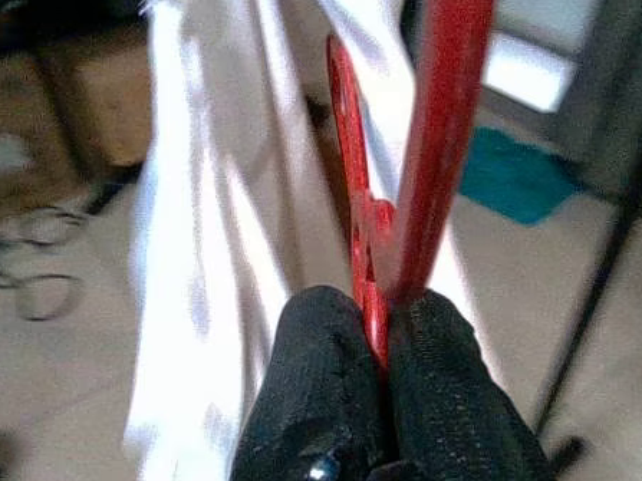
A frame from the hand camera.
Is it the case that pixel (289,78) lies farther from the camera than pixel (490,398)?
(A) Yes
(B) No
A
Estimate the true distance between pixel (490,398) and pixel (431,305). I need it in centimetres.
2.0 cm
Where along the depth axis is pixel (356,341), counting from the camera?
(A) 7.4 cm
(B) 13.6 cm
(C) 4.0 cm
A
